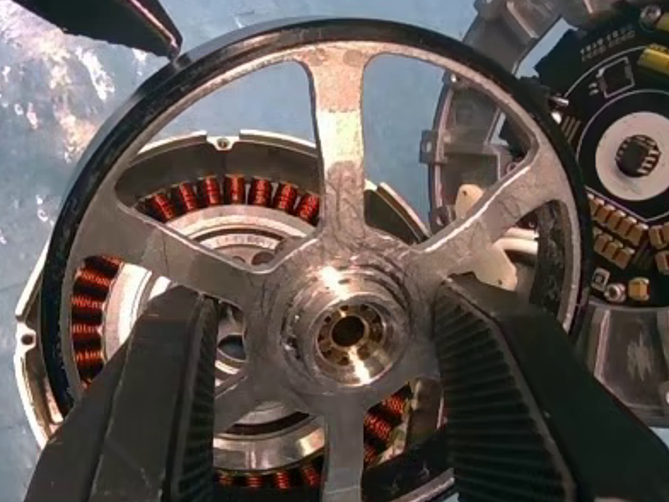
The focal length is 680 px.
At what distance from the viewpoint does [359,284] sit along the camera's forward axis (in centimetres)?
9.5

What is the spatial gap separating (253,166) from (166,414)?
8.5 centimetres

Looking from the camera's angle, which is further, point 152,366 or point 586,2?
point 586,2

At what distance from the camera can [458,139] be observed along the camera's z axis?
0.158 metres

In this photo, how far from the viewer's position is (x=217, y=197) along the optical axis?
0.470 ft

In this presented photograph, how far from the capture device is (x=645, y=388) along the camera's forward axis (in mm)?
127

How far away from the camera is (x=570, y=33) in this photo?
0.463ft

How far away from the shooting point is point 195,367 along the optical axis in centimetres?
7.4

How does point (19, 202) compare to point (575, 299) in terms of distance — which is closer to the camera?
point (575, 299)

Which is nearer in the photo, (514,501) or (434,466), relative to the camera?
(514,501)

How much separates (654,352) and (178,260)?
86mm

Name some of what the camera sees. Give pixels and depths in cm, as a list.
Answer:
- black-rimmed spoked rotor (323, 309): 9.5 cm

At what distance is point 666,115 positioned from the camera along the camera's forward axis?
0.128 meters

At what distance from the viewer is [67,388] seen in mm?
99

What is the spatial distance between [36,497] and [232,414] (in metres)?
0.042

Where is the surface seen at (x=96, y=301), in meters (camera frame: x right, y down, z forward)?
(-0.042, 0.009, 0.116)

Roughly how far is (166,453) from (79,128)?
0.157 metres

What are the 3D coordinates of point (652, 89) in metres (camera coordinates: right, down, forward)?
(0.057, -0.029, 0.129)
